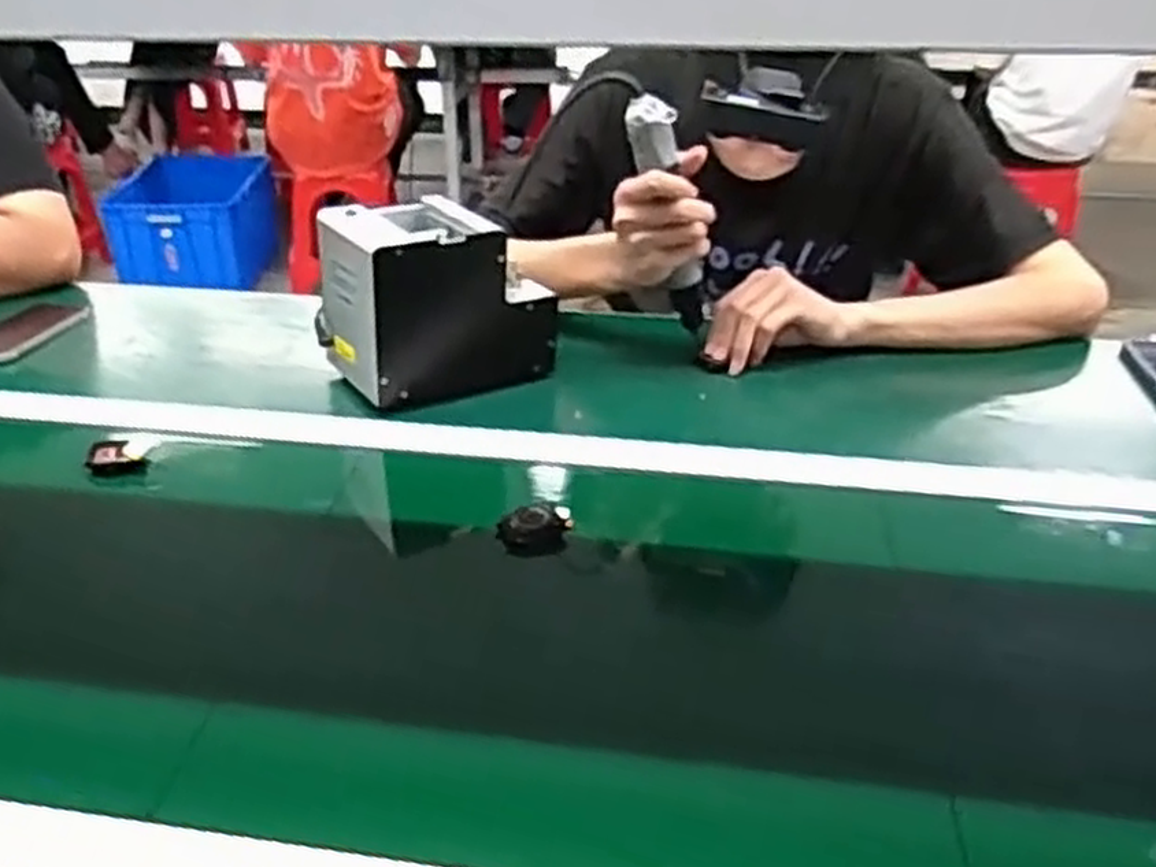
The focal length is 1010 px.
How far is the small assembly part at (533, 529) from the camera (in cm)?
73.8
